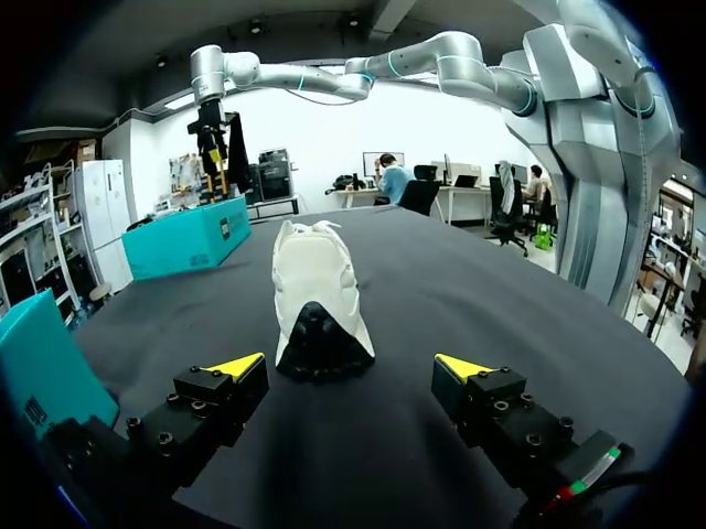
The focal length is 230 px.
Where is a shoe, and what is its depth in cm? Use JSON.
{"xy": [324, 344], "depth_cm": 16.8}
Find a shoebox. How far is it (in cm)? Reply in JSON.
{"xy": [192, 239], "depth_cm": 43.9}
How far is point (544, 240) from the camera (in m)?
2.49
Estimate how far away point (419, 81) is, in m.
2.57
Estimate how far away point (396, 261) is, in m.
0.42
